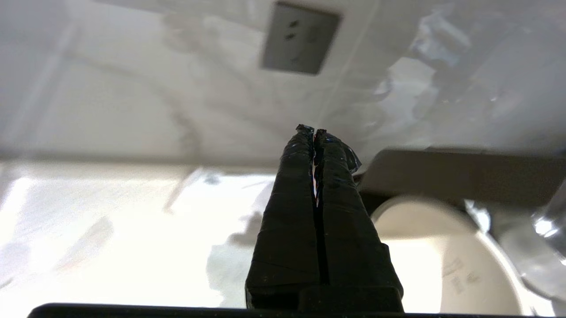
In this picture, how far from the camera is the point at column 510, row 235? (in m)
0.611 m.

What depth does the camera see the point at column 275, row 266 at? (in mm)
70 mm.

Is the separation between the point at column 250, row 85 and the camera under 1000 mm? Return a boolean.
True

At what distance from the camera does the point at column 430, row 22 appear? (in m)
0.396 m.

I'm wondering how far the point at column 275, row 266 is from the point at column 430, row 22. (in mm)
445 mm.

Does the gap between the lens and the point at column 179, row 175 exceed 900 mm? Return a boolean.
False

